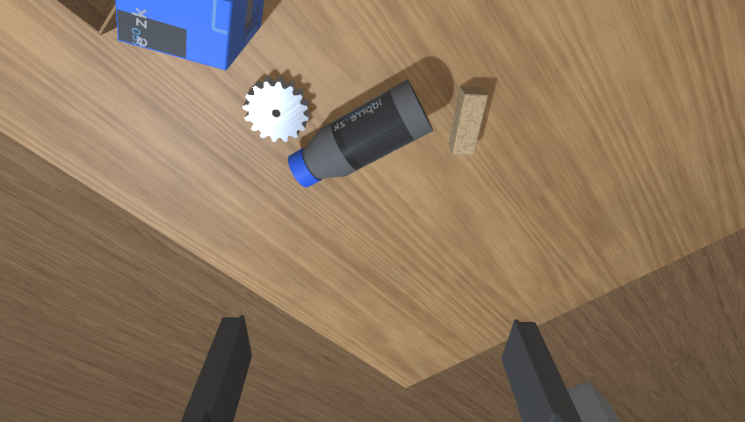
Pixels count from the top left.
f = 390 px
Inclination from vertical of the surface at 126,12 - 90°
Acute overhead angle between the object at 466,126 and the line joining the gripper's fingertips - 89°
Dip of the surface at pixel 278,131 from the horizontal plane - 0°
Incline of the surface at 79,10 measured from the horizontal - 89°
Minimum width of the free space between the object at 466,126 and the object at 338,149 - 22 millimetres
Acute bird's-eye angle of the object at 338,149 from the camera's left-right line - 29°
